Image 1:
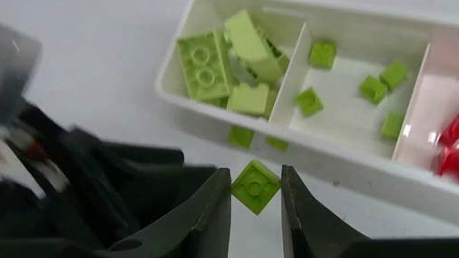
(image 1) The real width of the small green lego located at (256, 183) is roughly 0.6in.
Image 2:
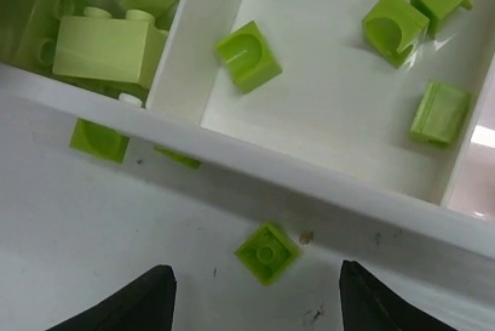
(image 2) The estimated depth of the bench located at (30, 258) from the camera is 7.6in.
